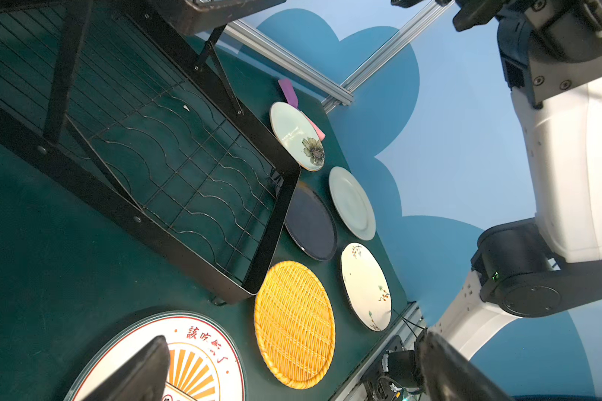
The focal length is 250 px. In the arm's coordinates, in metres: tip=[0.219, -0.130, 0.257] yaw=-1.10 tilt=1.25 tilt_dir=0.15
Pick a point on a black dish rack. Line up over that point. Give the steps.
Black dish rack: pixel (73, 73)
Spot straight below the gripper: (112, 387)
Error right in the image ≈ -0.122 m
Error up in the image ≈ 0.159 m
Image right, in the arm's axes = (cos(yaw), sin(yaw)) = (cos(-1.10), sin(-1.10)) = (0.454, -0.891)
Image up, in the arm's axes = (-sin(yaw), cos(yaw)) = (0.891, 0.454)
Move = error right × image right + error up × image up = -0.122 × (0.454, -0.891) + 0.159 × (0.891, 0.454) = (0.086, 0.181) m
Target = tip + move = (0.219, -0.130) + (0.086, 0.181) = (0.305, 0.051) m
Length of the move = √(0.086² + 0.181²) = 0.200 m
Lined up before the move (within 0.02 m)? 0.200 ≥ 0.02, so no
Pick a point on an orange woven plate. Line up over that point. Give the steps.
Orange woven plate: pixel (294, 324)
Spot straight below the gripper: (112, 387)
Error right in the image ≈ 0.232 m
Error up in the image ≈ 0.086 m
Image right, in the arm's axes = (cos(yaw), sin(yaw)) = (cos(-1.10), sin(-1.10)) = (0.454, -0.891)
Image up, in the arm's axes = (-sin(yaw), cos(yaw)) = (0.891, 0.454)
Move = error right × image right + error up × image up = 0.232 × (0.454, -0.891) + 0.086 × (0.891, 0.454) = (0.182, -0.168) m
Target = tip + move = (0.219, -0.130) + (0.182, -0.168) = (0.401, -0.298) m
Length of the move = √(0.182² + (-0.168)²) = 0.248 m
Lined up before the move (within 0.02 m)? 0.248 ≥ 0.02, so no
